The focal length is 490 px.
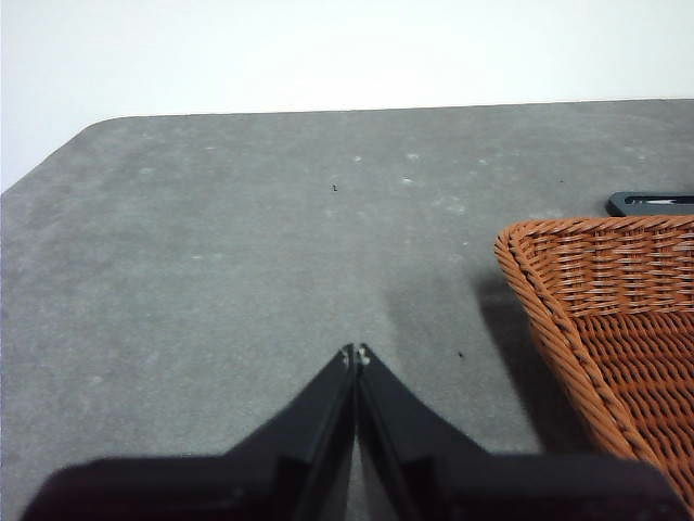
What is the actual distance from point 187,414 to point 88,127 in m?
0.577

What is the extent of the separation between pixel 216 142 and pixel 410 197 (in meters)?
0.283

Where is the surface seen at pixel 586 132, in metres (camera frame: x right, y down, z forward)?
(0.299, -0.167, 0.643)

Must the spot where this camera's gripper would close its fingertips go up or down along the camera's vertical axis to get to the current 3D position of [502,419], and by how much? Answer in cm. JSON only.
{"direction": "down", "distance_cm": 5.7}

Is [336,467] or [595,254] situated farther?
[595,254]

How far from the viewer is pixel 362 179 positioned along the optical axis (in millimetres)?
527

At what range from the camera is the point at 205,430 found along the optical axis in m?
0.258

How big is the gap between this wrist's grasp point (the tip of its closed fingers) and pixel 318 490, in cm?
5.6

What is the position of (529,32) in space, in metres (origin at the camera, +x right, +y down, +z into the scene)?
(0.248, -0.326, 0.703)

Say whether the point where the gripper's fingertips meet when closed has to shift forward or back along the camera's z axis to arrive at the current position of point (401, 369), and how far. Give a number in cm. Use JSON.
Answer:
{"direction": "forward", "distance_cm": 16.0}

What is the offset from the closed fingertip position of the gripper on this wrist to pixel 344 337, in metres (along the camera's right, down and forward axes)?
(-0.007, 0.022, 0.184)

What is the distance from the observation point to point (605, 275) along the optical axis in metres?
0.314

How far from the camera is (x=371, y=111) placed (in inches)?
28.95

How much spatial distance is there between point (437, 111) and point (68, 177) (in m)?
0.492

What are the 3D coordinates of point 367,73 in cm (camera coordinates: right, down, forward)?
(1.7, -27.3, 71.6)

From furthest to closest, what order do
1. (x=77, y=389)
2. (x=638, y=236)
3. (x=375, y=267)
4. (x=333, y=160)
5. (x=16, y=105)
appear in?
1. (x=16, y=105)
2. (x=333, y=160)
3. (x=375, y=267)
4. (x=638, y=236)
5. (x=77, y=389)

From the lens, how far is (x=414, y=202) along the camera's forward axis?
18.91 inches

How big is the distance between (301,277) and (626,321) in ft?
0.727

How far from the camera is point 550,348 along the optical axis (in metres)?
0.219

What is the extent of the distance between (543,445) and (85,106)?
73.4cm

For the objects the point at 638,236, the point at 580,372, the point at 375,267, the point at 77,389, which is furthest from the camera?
the point at 375,267

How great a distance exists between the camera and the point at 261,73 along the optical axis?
0.703 m

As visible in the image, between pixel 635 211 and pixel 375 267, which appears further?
pixel 635 211

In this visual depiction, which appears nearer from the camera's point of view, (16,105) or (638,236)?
(638,236)

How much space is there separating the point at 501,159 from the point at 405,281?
276 mm

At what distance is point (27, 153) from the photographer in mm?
732

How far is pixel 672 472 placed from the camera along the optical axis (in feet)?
0.725
